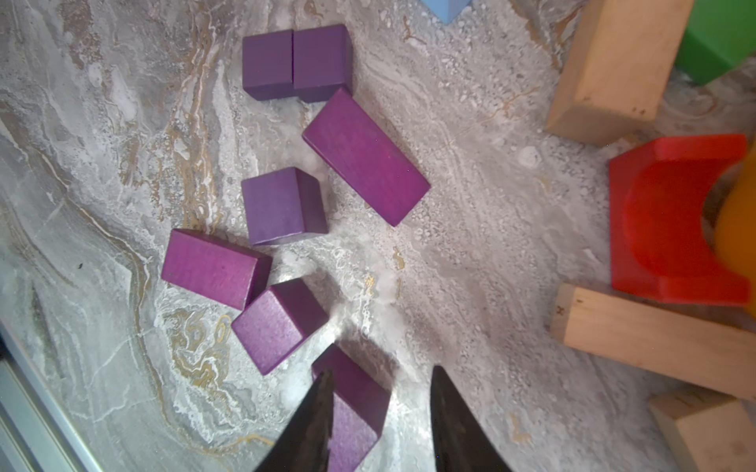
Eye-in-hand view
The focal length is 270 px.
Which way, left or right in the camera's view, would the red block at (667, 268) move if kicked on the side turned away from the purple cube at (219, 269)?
left
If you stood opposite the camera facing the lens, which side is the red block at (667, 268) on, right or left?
left
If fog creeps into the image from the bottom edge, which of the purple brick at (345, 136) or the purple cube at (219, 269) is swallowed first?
the purple cube
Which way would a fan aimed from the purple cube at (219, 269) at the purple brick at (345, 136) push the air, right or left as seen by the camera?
right
